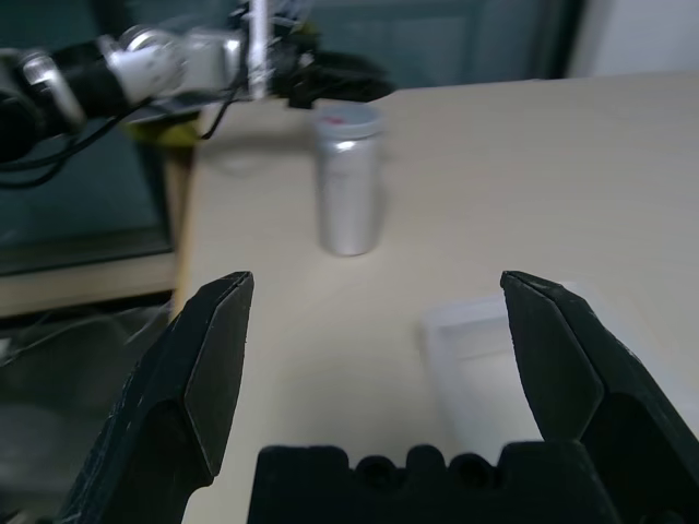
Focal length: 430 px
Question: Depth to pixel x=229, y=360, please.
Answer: 9.9 centimeters, roughly.

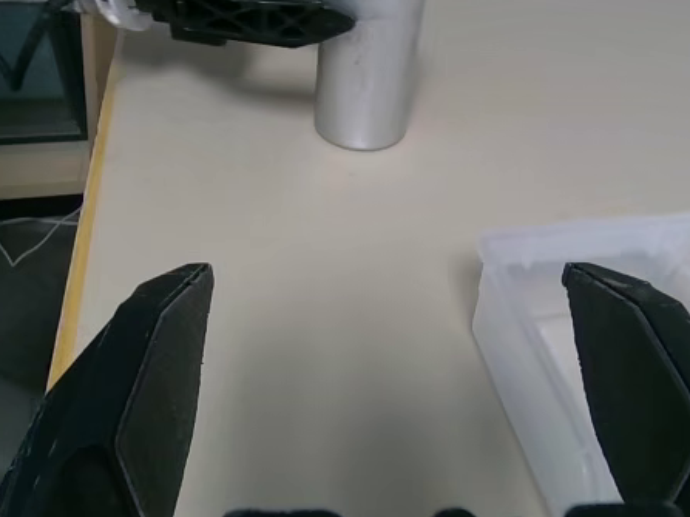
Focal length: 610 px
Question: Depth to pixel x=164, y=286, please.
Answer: 10.6 centimeters, roughly.

